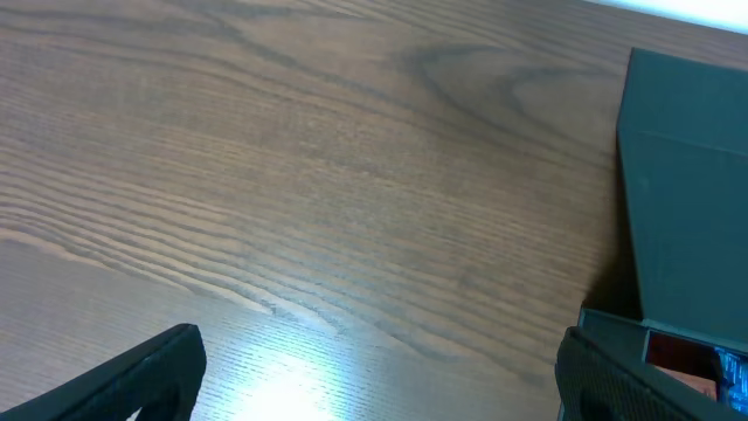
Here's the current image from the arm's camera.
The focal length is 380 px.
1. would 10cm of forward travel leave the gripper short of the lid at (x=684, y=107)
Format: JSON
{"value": true}
